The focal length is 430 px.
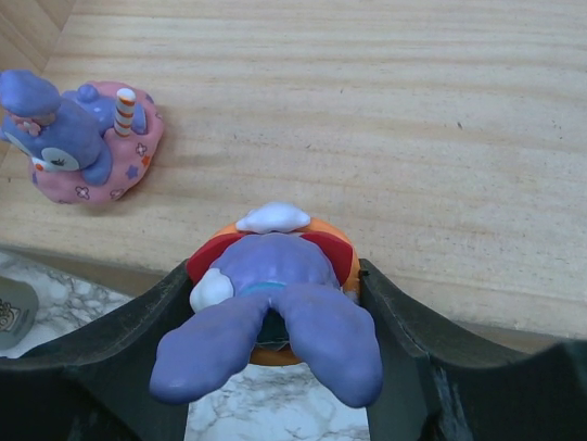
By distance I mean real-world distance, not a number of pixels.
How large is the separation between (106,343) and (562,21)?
0.763 ft

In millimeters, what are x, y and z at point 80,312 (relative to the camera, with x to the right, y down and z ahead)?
(-321, 138, 643)

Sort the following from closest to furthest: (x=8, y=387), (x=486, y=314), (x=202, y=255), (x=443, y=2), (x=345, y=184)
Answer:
(x=8, y=387) → (x=202, y=255) → (x=486, y=314) → (x=345, y=184) → (x=443, y=2)

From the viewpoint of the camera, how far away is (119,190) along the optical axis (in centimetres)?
18.7

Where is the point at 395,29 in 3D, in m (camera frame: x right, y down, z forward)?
(0.051, -0.095, 0.209)

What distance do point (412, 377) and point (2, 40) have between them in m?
0.242

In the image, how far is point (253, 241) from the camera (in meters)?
0.119

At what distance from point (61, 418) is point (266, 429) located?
550 mm

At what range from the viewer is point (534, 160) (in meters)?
0.177

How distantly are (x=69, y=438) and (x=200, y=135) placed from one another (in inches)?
6.32

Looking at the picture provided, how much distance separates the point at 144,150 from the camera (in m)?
0.189

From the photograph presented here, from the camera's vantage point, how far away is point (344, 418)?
54.4 cm

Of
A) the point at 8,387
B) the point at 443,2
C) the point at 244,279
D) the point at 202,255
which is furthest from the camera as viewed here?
the point at 443,2

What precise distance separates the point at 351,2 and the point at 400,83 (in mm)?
57

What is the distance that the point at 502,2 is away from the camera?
0.205m

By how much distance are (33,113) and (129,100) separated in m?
0.038

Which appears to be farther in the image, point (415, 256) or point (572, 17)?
point (572, 17)

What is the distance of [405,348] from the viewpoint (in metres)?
0.077

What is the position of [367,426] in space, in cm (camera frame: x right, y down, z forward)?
(9.3, 25.8, 53.7)

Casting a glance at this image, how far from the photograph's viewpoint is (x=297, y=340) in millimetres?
86

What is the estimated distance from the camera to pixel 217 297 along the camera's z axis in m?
0.105

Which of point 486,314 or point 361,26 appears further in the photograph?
point 361,26

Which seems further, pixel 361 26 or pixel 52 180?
pixel 361 26
